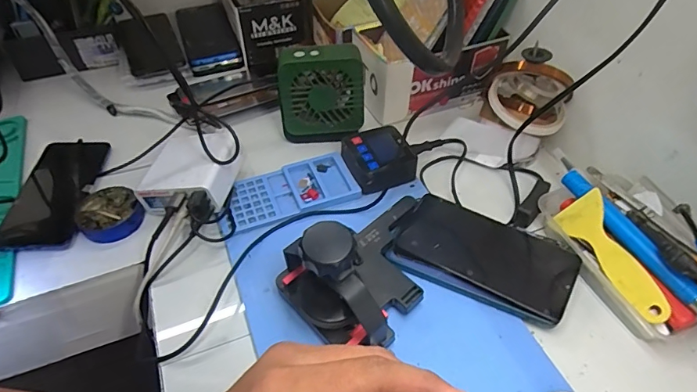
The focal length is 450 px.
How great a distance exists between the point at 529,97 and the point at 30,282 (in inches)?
21.11

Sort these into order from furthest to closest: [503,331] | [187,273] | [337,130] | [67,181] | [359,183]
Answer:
1. [67,181]
2. [337,130]
3. [359,183]
4. [187,273]
5. [503,331]

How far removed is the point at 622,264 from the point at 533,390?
14.5cm

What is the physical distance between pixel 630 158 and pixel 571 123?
7.2 centimetres

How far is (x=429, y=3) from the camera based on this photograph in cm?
52.0

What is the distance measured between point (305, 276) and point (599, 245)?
0.27 metres

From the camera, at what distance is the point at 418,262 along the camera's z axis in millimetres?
428

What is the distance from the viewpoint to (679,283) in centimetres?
37.7

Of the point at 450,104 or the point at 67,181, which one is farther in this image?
the point at 67,181

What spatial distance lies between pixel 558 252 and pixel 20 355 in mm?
541

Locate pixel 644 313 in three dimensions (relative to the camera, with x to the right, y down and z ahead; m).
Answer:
(0.254, 0.100, 0.389)

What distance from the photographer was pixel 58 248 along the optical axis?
45.1 centimetres

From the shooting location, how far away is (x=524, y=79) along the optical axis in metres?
0.49

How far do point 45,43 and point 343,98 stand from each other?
43.7 cm

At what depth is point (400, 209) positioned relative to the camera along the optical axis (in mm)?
445

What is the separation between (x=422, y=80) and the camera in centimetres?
55.7

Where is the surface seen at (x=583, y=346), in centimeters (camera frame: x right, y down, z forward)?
(20.1, 12.8, 38.7)

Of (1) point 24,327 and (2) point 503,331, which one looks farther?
(1) point 24,327

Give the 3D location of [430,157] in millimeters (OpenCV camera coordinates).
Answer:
(97, -45, 535)

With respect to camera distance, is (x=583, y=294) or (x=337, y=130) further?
(x=337, y=130)

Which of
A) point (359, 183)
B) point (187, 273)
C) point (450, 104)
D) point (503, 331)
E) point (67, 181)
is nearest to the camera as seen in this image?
point (503, 331)

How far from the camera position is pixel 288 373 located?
0.20m

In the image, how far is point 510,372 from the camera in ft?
1.20
